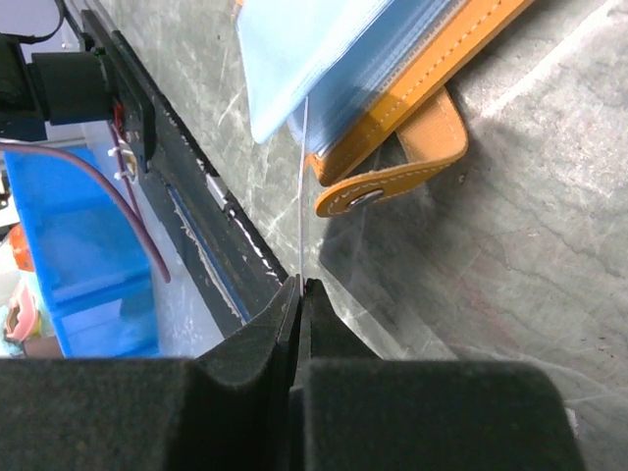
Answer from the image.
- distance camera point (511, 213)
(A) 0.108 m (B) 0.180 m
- (A)
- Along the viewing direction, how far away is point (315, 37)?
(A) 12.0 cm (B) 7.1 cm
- (A)
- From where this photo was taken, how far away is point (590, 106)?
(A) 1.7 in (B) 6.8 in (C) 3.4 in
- (C)
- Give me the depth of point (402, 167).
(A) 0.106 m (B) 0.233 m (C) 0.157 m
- (A)
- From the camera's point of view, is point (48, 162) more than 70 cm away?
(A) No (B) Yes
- (A)
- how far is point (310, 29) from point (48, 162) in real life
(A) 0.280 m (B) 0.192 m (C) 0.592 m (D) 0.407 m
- (C)
